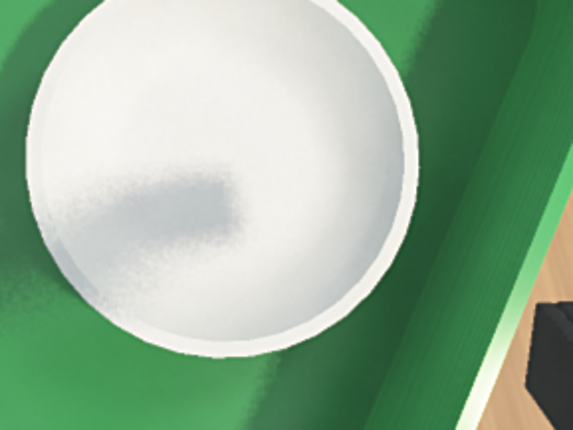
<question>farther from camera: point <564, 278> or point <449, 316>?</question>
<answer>point <564, 278></answer>
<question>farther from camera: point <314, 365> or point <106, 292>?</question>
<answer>point <314, 365></answer>
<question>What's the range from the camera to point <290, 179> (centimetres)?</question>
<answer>18.1 centimeters</answer>
